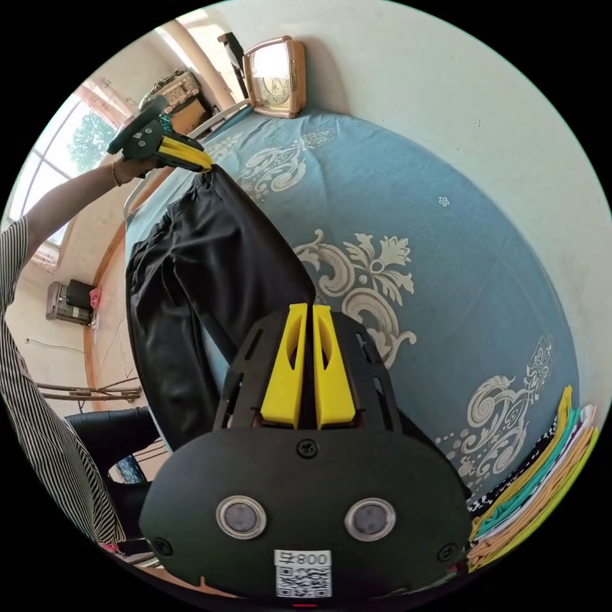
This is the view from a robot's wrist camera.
Relative to the camera, the surface at (375, 166) sits at a depth of twenty-nine centimetres.
The Euclidean distance from the surface at (417, 403) to the surface at (404, 382) measures four centimetres.
The camera's distance to the surface at (417, 403) comes out to twenty-one centimetres.
The surface at (169, 236) appears at a camera distance of thirty-nine centimetres.
From where the picture was taken, the surface at (404, 382) is about twenty-two centimetres away.
The distance between the lens and the surface at (435, 223) is twenty-four centimetres.
The camera sees the surface at (359, 190) at a depth of twenty-nine centimetres.
A string stretched from the surface at (435, 223) to the surface at (375, 166) would measure eighteen centimetres.
